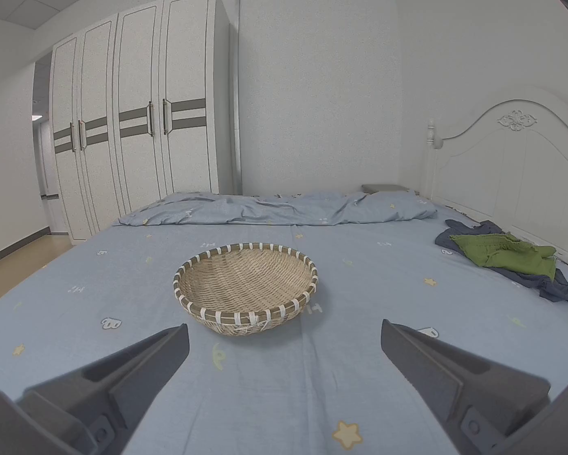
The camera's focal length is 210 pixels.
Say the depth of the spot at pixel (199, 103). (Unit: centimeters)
About 118.6 centimeters.
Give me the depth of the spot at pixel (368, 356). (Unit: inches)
The camera is 11.7 inches from the spot at pixel (368, 356).
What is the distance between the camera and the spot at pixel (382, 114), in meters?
Looks like 1.712 meters.
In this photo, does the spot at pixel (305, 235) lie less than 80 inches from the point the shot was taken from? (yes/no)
yes
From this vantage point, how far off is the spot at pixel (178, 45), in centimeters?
103.3 centimeters from the camera.
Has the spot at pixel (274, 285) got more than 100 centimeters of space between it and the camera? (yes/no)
no
